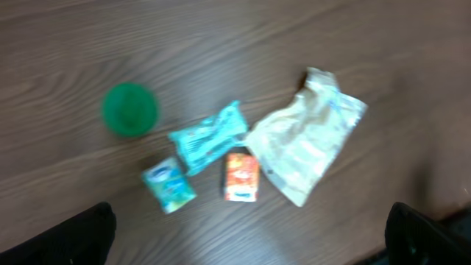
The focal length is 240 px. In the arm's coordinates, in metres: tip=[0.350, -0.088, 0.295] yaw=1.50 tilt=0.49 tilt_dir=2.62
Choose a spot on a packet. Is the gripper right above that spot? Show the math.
Packet: at (164, 179)
Where the gripper would land: (194, 152)
Error right in the image ~ -0.042 m
Error up in the image ~ -0.038 m
Image right, in the arm's axes = (cos(yaw), sin(yaw)) = (cos(1.50), sin(1.50)) = (0.071, 0.997)
Image up, in the arm's axes = (-sin(yaw), cos(yaw)) = (-0.997, 0.071)
Move = error right * image right + error up * image up = -0.042 * (0.071, 0.997) + (-0.038) * (-0.997, 0.071) = (0.035, -0.045) m
Goal = tip + move = (0.350, -0.088) + (0.035, -0.045) = (0.385, -0.133) m
Distance to move = sqrt(0.035**2 + (-0.045)**2) = 0.057 m
Lined up (within 0.02 m)? 0.057 >= 0.02, so no
